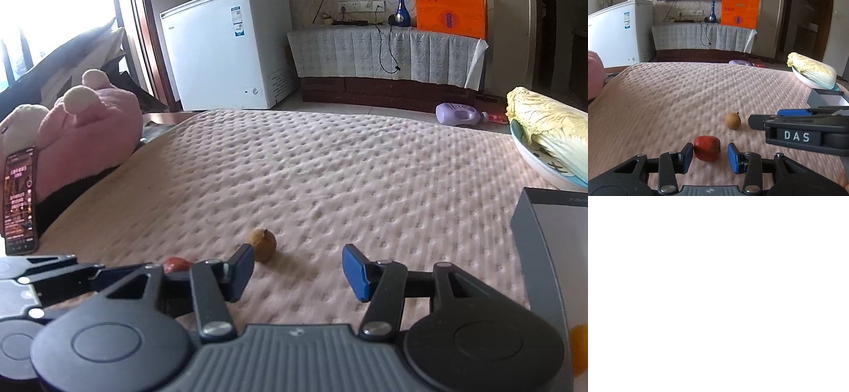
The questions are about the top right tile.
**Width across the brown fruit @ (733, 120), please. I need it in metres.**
0.025m

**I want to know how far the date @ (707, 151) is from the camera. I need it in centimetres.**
16.1cm

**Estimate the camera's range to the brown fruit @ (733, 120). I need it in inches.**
8.5in

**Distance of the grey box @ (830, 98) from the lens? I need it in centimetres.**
29.9cm

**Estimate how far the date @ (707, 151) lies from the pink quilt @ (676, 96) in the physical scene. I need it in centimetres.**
16.3cm

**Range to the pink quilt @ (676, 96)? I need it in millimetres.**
288mm

